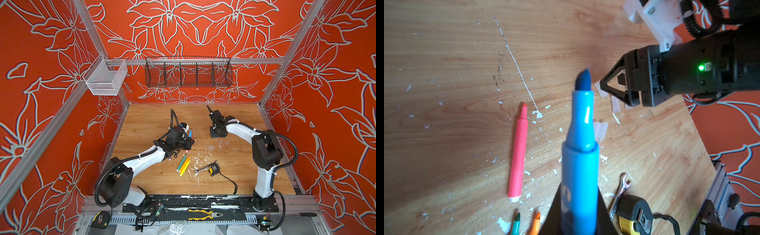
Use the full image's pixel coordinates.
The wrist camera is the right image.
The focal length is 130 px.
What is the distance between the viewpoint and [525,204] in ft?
0.58

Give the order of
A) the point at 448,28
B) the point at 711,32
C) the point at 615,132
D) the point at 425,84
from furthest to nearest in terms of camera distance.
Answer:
the point at 615,132, the point at 448,28, the point at 425,84, the point at 711,32

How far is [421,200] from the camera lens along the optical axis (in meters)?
0.14

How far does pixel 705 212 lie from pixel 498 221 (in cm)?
50.6

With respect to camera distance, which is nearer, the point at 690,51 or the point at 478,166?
the point at 690,51

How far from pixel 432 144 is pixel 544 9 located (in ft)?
0.96

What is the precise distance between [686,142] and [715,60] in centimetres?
39.2

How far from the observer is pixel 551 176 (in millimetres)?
202

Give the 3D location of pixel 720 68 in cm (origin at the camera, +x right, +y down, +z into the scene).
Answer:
(13.7, -3.9, 12.5)

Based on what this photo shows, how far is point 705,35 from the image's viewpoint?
0.14 meters

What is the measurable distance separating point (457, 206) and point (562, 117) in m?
0.17

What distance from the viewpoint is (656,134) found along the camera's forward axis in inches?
14.06

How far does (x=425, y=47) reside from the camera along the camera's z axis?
170mm

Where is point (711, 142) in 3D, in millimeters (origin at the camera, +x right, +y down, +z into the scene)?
(545, 114, 529)

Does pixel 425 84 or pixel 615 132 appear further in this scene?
pixel 615 132

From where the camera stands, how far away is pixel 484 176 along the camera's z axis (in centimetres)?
16.4

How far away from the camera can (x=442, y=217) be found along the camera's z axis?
13.9cm
